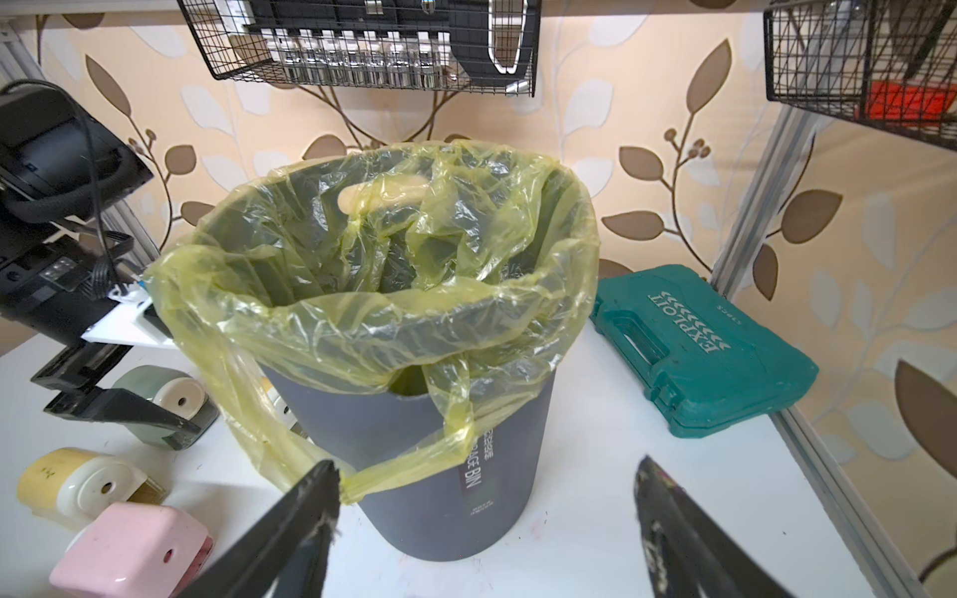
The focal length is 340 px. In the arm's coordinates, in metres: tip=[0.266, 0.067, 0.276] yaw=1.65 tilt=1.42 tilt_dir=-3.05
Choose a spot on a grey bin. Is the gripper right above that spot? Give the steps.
Grey bin: pixel (414, 439)
Spot straight below the gripper: below the image
Gap right in the image ≈ -0.038 m
Gap up in the image ≈ 0.045 m
Image right, in the arm's axes = (cos(yaw), sin(yaw)) = (cos(1.65), sin(1.65)) = (-0.079, 0.997)
Image up, in the arm's axes = (-sin(yaw), cos(yaw)) = (-0.997, -0.079)
Move = gap right × image right + gap up × image up = -0.038 × (-0.079, 0.997) + 0.045 × (-0.997, -0.079) = (-0.042, -0.041) m
Goal = tip + move = (0.266, 0.067) + (-0.042, -0.041) = (0.224, 0.026) m
Distance to move = √((-0.042)² + (-0.041)²) = 0.059 m
Lined up (within 0.02 m)? 0.059 ≥ 0.02, so no
